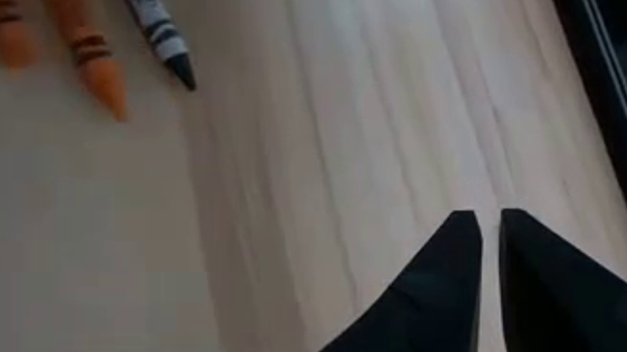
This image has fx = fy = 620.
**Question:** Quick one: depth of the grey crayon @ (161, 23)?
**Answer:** 19.1 cm

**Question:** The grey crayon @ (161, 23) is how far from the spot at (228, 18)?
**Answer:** 3.2 cm

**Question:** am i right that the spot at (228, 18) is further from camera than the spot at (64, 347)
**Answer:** yes

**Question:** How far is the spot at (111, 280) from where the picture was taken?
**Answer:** 16.7 cm

